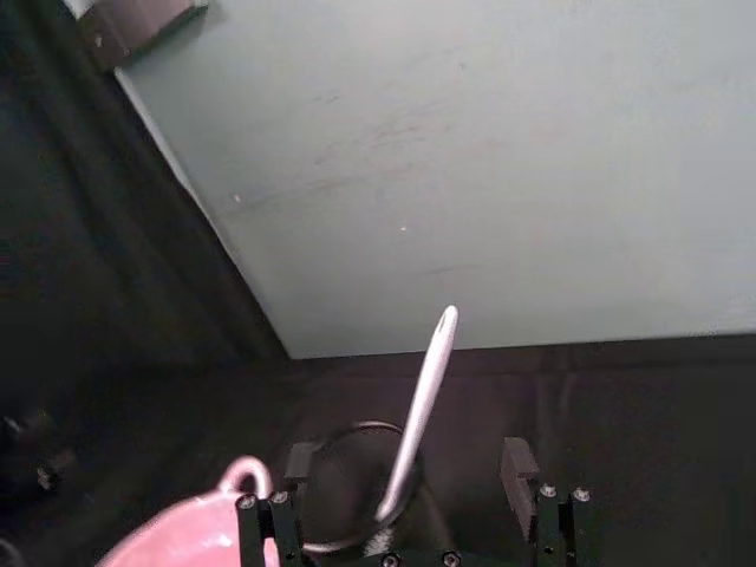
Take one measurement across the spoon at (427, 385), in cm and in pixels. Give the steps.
Actual size ≈ 12.2 cm
Edges: (384, 524), (453, 305)
Apparent size = sqrt((453 - 384)^2 + (524 - 305)^2) = 230 px
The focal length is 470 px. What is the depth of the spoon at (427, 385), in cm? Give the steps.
Distance = focal length * actual size / apparent size = 470 * 12.2 / 230 = 24.9 cm
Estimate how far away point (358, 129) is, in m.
0.73
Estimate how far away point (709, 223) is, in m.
0.61
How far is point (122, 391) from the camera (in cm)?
76.1
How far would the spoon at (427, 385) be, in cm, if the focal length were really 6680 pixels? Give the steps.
Distance = focal length * actual size / apparent size = 6680 * 12.2 / 230 = 354.3 cm
